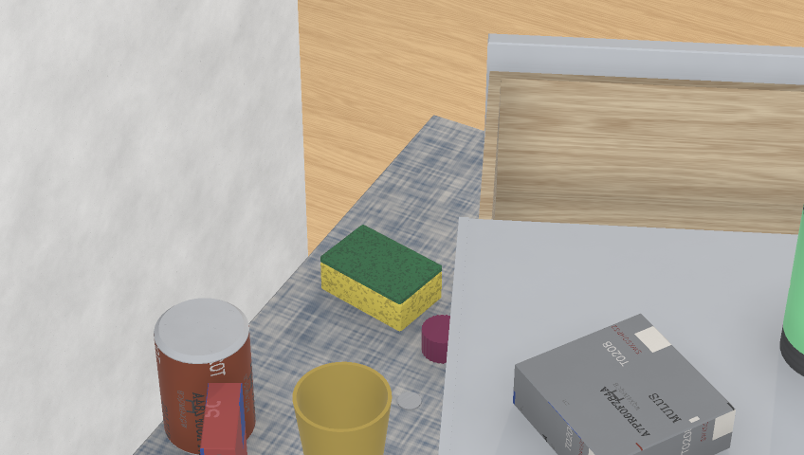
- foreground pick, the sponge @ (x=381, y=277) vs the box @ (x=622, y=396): The box.
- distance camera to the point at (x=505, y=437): 0.98 metres.
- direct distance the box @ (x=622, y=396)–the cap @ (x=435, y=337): 0.63 metres.
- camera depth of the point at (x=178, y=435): 1.51 metres.
